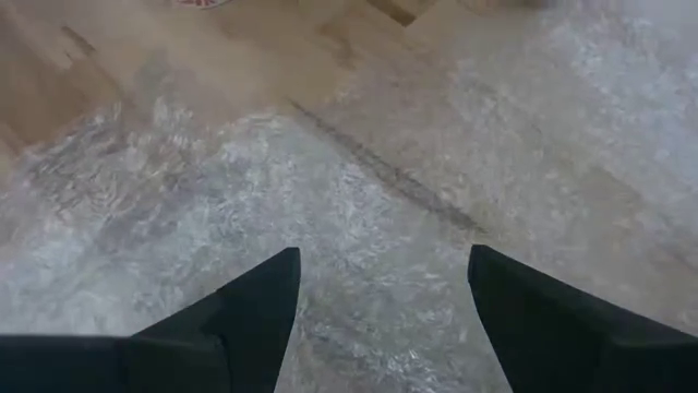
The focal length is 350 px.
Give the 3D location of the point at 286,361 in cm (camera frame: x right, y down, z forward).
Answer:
(-2.2, 5.7, 12.3)

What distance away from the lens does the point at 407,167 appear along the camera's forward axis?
15.2 centimetres

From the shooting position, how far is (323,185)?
0.15 metres

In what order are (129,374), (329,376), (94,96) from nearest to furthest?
(129,374) → (329,376) → (94,96)

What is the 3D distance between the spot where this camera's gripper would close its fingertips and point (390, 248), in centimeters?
3.0

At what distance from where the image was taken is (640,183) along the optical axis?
0.15 metres

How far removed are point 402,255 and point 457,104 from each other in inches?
3.04

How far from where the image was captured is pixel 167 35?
18.3 cm

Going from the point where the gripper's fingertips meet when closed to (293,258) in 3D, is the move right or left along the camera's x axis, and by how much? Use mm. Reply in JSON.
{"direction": "left", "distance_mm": 26}

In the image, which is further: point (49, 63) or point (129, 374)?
point (49, 63)

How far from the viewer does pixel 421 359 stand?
0.404ft

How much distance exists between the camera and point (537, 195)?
0.479ft

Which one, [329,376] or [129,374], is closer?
[129,374]

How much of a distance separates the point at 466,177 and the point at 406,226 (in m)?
0.03

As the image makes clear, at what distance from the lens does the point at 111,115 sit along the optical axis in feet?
0.54

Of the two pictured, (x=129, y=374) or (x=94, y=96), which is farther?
(x=94, y=96)

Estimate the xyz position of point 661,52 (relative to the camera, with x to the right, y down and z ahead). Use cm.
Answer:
(15.6, -7.2, 17.5)

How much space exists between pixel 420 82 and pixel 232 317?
5.60 inches

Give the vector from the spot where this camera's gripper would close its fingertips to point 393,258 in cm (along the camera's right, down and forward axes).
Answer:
(0.6, 0.5, 2.8)

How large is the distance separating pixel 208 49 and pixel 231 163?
0.224 ft

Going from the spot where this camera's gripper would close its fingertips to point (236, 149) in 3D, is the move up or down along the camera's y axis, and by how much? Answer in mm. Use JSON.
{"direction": "up", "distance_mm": 40}

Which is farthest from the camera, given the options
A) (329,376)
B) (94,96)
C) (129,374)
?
(94,96)

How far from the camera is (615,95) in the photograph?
0.17m

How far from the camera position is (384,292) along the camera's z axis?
132 mm

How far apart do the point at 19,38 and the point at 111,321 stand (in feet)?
0.53

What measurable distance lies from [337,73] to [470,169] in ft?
0.26

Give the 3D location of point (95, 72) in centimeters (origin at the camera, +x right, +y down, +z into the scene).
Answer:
(-12.6, -6.2, 17.4)
